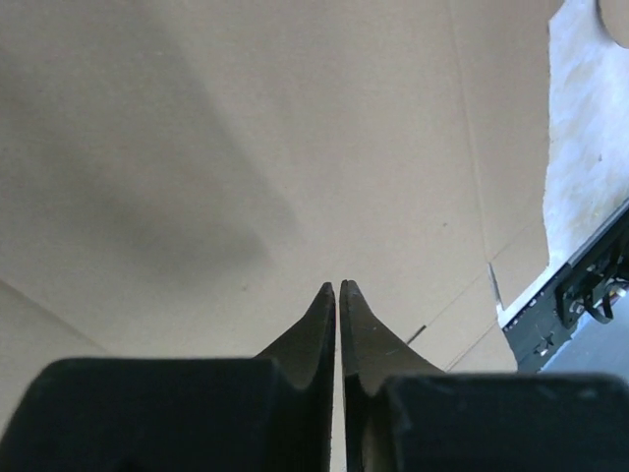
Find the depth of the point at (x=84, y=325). Depth: 0.149 metres.
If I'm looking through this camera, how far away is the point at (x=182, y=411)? It's roughly 0.032 metres from the lens.
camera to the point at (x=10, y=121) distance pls Close to 0.114 metres.
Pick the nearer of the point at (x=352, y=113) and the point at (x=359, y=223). It looks like the point at (x=352, y=113) is nearer.
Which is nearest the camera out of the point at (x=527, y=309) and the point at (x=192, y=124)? I'd say the point at (x=192, y=124).
